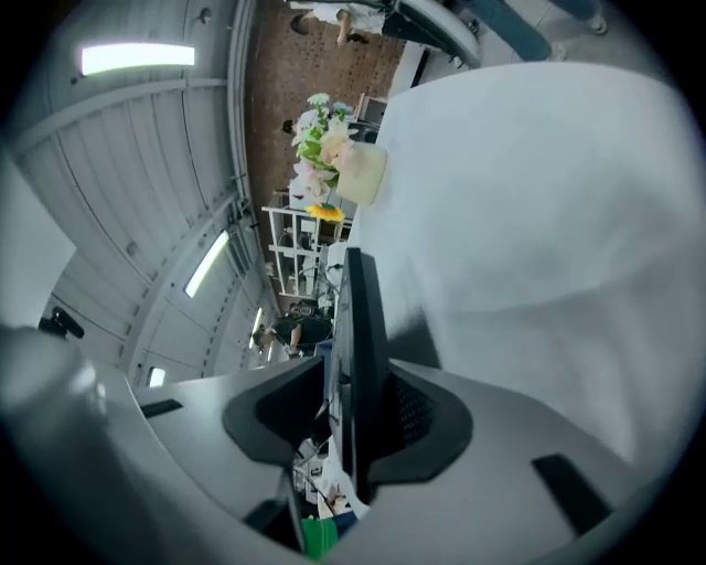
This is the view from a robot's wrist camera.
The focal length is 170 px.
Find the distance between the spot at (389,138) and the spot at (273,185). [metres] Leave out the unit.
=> 3.47
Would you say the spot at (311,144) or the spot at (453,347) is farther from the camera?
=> spot at (311,144)
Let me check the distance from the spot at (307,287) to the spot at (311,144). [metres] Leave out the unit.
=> 4.68
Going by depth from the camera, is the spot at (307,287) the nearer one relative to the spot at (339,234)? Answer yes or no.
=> no
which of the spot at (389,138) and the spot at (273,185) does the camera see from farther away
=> spot at (273,185)
